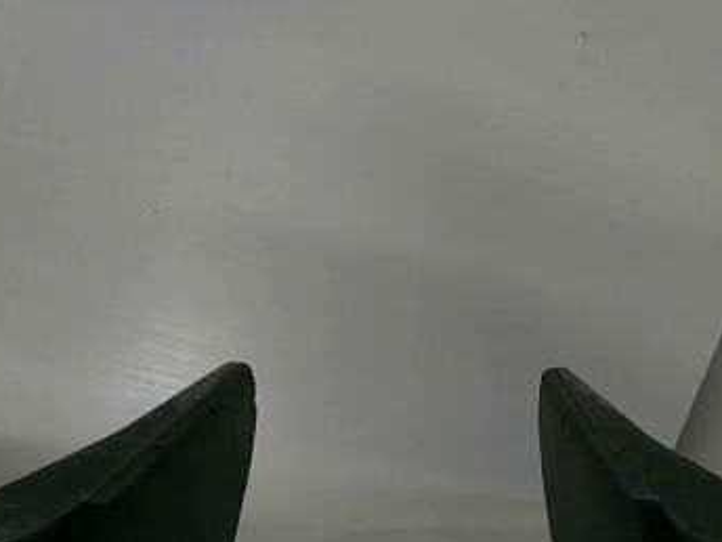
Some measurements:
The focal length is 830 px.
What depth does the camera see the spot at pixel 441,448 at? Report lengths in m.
0.344
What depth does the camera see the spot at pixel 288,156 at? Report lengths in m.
0.296
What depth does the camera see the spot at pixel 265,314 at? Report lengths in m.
0.310
